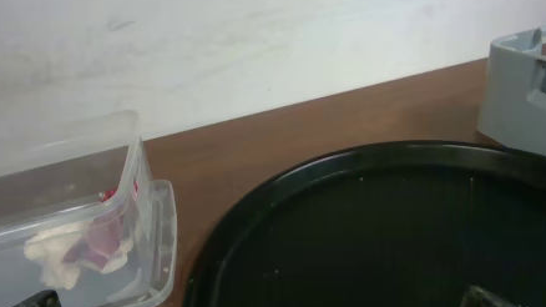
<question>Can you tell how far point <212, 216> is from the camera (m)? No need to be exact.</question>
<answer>0.42 meters</answer>
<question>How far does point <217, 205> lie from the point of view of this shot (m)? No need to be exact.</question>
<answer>0.44 meters</answer>
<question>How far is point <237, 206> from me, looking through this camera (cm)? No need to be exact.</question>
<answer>40 centimeters</answer>
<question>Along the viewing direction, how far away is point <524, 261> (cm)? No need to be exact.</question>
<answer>30 centimeters</answer>
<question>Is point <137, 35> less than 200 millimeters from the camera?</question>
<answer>no</answer>
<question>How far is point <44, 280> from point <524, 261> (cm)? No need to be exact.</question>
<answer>36 centimeters</answer>
